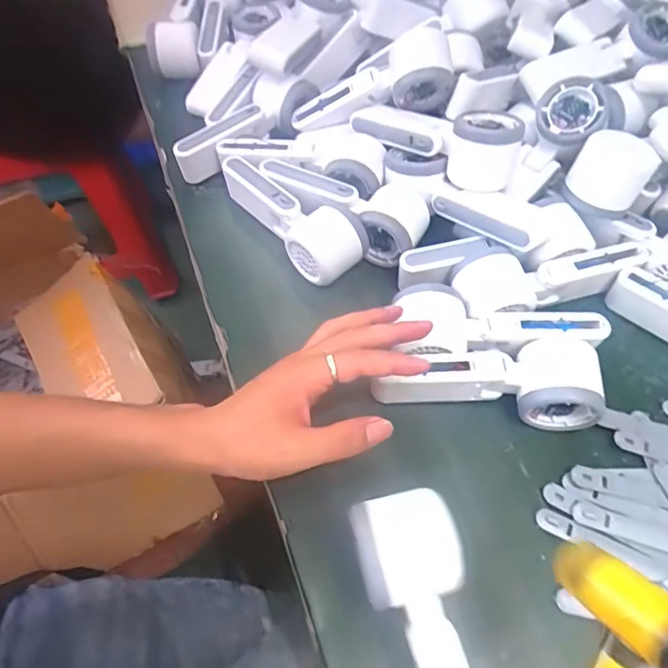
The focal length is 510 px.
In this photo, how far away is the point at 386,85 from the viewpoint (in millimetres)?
486

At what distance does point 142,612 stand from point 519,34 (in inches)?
24.96

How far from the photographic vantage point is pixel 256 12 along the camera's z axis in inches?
22.24

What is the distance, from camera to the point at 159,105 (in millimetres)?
571

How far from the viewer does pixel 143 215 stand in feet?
3.576

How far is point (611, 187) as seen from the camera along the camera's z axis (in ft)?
1.432

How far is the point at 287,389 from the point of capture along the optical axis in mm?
321

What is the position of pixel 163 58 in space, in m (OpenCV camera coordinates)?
(-0.204, -0.330, 0.610)

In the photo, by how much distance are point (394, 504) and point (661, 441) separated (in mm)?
222

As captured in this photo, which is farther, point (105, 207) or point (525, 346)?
point (105, 207)

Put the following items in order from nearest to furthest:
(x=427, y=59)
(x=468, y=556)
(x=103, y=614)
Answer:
(x=468, y=556) < (x=103, y=614) < (x=427, y=59)

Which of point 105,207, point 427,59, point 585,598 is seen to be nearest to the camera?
point 585,598

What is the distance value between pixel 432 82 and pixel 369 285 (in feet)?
0.642

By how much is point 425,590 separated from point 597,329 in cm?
24.1

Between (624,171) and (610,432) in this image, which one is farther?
(624,171)

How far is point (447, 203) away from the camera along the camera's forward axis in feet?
1.449

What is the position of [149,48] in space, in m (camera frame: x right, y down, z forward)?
(-0.217, -0.336, 0.597)

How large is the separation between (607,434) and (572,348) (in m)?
0.069

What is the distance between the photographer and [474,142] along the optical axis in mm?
437

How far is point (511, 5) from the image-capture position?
0.570 m

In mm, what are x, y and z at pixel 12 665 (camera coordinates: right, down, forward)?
(-237, 244, 375)

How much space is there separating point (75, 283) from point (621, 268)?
66.7 centimetres
